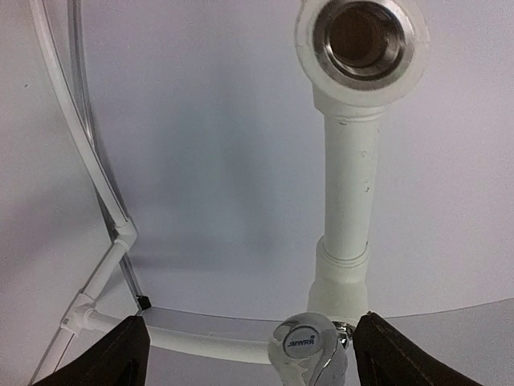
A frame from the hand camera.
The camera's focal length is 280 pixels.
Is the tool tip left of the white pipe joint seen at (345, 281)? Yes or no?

Yes

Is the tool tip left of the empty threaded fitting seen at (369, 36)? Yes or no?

Yes

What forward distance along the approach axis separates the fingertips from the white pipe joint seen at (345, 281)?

4.7 centimeters

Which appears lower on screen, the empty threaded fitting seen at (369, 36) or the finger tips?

The finger tips

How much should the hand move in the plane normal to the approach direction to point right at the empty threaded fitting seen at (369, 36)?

Right by 3.1 centimeters, up by 9.8 centimeters

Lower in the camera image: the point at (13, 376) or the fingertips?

The point at (13, 376)

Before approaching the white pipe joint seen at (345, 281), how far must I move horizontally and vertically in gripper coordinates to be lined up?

Right by 5.2 centimeters, down by 2.2 centimeters

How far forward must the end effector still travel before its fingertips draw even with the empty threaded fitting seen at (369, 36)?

1.5 centimeters

